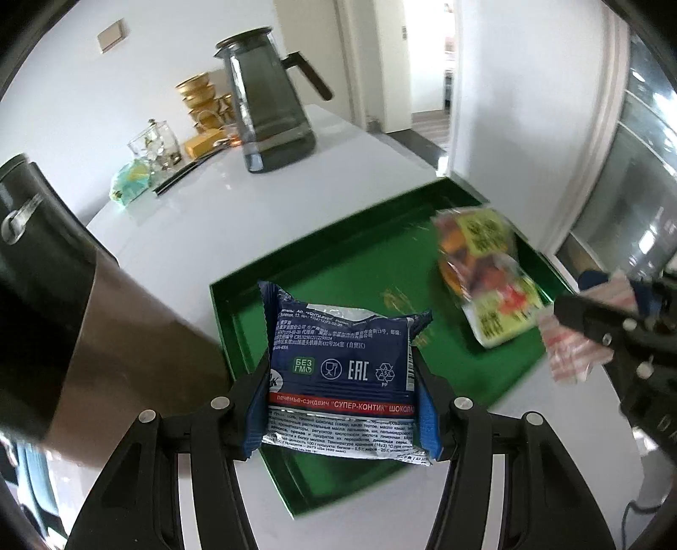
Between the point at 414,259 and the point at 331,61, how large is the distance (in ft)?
7.224

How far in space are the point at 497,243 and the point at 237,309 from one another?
25.3cm

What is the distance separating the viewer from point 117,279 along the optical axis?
0.333 ft

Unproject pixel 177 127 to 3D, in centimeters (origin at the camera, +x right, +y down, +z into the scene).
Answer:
(-49.5, -48.5, 57.1)

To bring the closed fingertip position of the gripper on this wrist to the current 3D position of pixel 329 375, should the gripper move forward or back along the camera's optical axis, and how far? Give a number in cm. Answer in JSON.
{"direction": "back", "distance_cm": 4.3}

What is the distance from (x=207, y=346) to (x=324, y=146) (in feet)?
1.303

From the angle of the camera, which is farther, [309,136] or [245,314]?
[309,136]

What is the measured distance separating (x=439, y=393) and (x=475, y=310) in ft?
0.434

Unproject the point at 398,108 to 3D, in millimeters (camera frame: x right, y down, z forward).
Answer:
(517, -1541, 1841)

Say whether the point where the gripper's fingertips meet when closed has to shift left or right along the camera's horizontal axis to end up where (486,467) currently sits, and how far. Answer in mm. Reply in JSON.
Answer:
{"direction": "right", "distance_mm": 38}

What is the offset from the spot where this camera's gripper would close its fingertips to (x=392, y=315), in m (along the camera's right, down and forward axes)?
(0.047, -0.008, 0.097)

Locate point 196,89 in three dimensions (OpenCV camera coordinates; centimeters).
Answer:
(-37.9, -51.9, 46.0)

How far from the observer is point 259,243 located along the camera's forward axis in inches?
12.15

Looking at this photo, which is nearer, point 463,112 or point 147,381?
point 147,381

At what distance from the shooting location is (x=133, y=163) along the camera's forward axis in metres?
0.439

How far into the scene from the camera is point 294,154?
40.0 centimetres

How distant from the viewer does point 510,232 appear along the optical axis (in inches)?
7.50

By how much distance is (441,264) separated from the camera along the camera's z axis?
8.98 inches

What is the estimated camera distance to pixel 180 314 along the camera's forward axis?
266mm

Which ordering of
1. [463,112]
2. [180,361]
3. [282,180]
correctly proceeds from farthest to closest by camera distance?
[463,112] > [282,180] > [180,361]

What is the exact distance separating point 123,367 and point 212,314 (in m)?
0.180

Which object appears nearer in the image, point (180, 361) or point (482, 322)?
point (180, 361)

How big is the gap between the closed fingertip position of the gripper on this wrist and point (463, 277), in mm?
128

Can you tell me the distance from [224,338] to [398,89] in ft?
7.622

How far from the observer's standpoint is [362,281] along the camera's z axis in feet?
0.824

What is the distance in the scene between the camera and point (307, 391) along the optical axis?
0.085 meters

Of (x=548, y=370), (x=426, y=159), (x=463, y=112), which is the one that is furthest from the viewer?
(x=426, y=159)
